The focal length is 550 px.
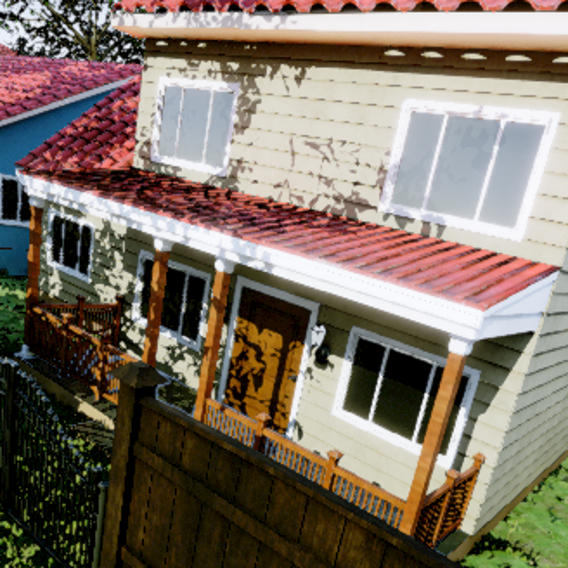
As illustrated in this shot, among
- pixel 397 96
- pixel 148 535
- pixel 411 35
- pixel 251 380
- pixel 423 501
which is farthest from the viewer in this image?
pixel 251 380

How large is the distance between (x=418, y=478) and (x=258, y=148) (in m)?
5.84

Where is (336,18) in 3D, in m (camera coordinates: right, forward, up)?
(0.71, 7.61, 3.25)

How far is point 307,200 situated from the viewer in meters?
8.48

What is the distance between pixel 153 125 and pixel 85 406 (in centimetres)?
515

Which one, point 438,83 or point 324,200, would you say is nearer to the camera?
point 438,83

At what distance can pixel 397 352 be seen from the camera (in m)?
7.46

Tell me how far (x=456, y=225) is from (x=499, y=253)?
681 millimetres

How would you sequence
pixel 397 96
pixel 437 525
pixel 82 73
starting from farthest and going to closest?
pixel 82 73
pixel 397 96
pixel 437 525

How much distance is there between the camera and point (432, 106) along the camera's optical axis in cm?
721

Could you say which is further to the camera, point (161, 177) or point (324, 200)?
point (161, 177)

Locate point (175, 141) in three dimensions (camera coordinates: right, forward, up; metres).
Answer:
(-1.83, 10.48, 2.38)

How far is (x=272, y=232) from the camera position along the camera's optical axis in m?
6.71

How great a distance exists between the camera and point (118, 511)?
182 inches

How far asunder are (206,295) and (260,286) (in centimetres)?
128

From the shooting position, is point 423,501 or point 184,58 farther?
point 184,58

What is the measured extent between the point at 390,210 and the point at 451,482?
3.62 metres

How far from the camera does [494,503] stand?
698cm

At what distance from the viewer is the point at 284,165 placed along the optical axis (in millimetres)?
8761

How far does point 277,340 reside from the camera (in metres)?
8.87

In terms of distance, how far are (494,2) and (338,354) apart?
4.58 meters

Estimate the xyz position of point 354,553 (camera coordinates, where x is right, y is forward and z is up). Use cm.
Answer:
(43, 316, -166)

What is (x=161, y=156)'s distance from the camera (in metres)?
10.7
